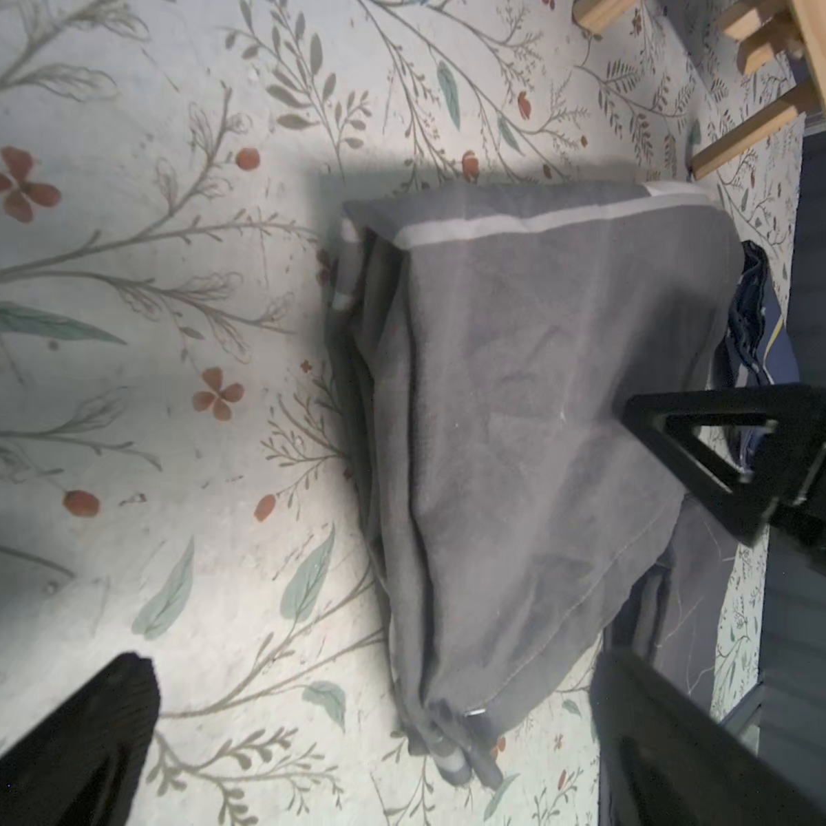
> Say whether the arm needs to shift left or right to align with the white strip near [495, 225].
right
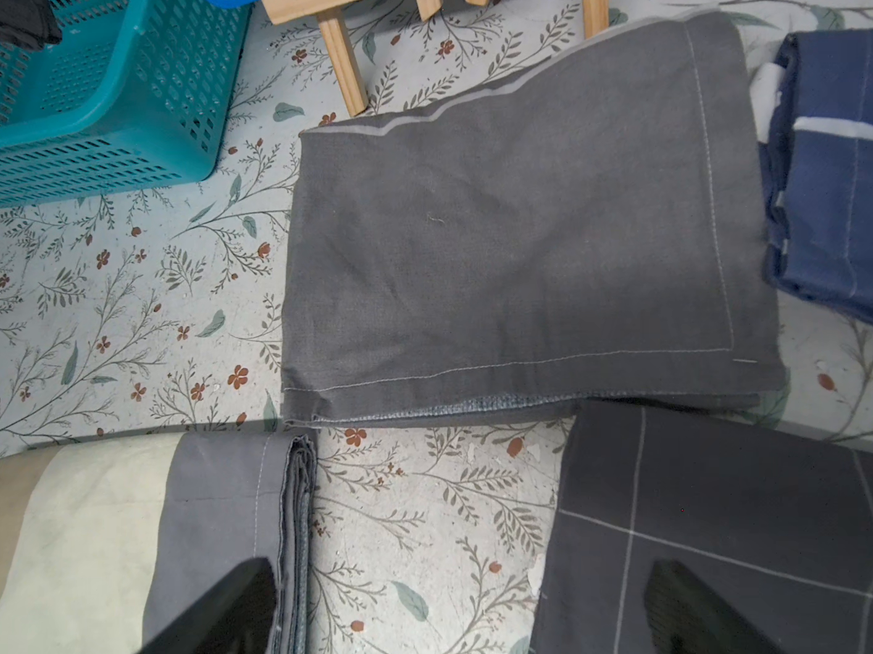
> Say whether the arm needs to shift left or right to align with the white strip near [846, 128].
right
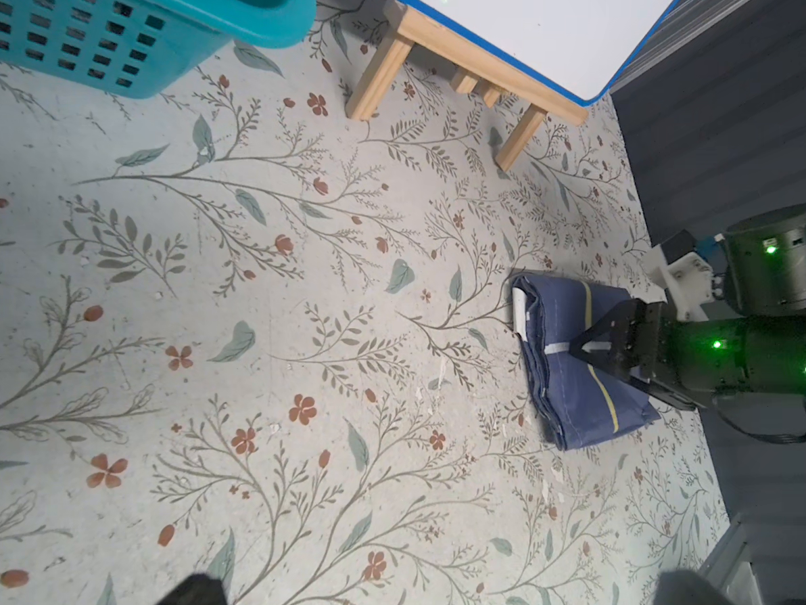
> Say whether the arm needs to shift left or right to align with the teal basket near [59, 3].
left
